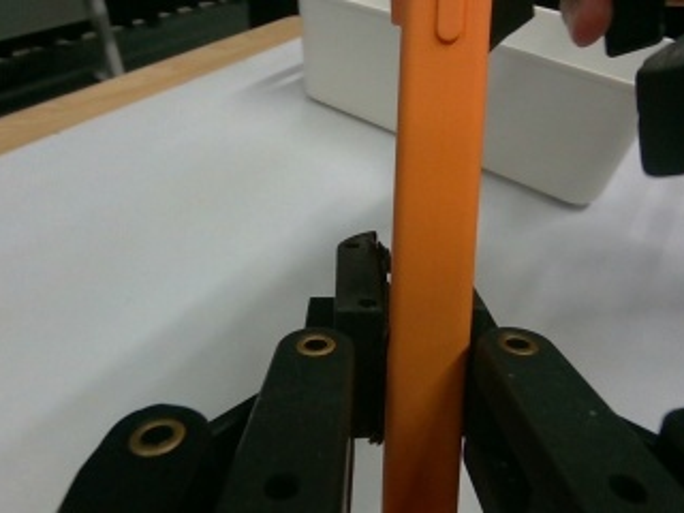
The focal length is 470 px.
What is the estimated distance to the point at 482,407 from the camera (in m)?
0.08

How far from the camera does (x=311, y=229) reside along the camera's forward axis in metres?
0.30

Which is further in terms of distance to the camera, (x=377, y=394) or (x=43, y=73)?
(x=43, y=73)

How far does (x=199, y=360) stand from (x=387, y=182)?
0.18 meters

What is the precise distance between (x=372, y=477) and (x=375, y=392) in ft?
0.42

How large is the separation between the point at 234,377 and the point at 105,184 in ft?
0.60

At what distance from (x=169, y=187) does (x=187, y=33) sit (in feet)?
6.93

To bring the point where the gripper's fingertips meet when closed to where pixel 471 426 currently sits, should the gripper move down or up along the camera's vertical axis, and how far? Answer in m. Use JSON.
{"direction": "down", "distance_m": 0.022}

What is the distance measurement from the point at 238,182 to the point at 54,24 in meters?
1.59

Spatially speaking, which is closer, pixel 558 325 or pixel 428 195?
pixel 428 195

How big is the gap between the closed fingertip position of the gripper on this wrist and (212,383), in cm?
13.9

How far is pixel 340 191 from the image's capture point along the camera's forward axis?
0.33m

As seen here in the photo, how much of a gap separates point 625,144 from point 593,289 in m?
0.10

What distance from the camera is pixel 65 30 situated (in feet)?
6.03

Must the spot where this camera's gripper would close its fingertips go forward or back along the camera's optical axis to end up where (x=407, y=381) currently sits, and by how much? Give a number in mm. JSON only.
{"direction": "back", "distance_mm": 35}

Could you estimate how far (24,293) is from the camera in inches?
9.92

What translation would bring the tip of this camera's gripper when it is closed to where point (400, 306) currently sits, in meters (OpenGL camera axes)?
(-0.001, -0.001, 0.037)

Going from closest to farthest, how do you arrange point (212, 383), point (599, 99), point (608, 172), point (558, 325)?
1. point (212, 383)
2. point (558, 325)
3. point (599, 99)
4. point (608, 172)

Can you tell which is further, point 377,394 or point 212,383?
point 212,383

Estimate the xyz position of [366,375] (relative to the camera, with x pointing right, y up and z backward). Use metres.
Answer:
(0.005, -0.022, -0.085)

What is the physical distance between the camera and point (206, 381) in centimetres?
22.1

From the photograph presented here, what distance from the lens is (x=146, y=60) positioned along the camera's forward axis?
1883 mm

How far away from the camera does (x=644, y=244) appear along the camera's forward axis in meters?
0.31

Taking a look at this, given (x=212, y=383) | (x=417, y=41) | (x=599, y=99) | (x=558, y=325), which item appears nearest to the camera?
(x=417, y=41)

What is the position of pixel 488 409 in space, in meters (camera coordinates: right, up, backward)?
(0.024, -0.025, -0.074)

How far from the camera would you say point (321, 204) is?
31.9cm

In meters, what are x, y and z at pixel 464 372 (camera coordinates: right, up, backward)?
(0.021, -0.020, -0.078)
